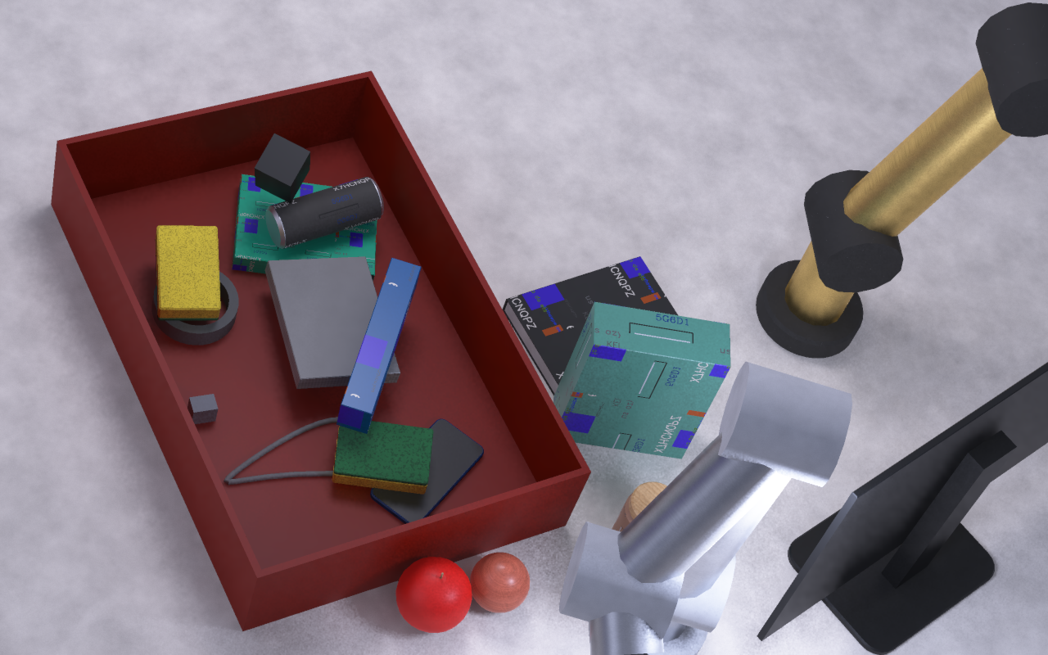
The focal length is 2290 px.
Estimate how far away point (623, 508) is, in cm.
257.6
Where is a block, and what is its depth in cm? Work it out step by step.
Pixel: (282, 168)
Opposite edges: (261, 157), (304, 179)
Size in the image = √((304 - 261)² + (179 - 157)²) = 48 px
True size ≈ 5.6 cm
Distance from the camera = focal length × true size / size in the image = 2290 × 5.6 / 48 = 267.2 cm
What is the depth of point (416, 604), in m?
2.46
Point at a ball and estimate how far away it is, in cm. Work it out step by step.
Pixel: (499, 582)
Opposite edges: (496, 552), (503, 611)
Size in the image = √((503 - 496)² + (611 - 552)²) = 59 px
True size ≈ 6.5 cm
Distance from the camera = focal length × true size / size in the image = 2290 × 6.5 / 59 = 252.3 cm
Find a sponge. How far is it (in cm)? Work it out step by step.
Pixel: (384, 457)
Opposite edges: (335, 449), (429, 461)
Size in the image = √((429 - 335)² + (461 - 449)²) = 95 px
True size ≈ 10.7 cm
Distance from the camera = focal length × true size / size in the image = 2290 × 10.7 / 95 = 257.9 cm
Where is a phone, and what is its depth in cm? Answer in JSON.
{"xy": [442, 474], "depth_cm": 261.4}
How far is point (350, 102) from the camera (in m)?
2.81
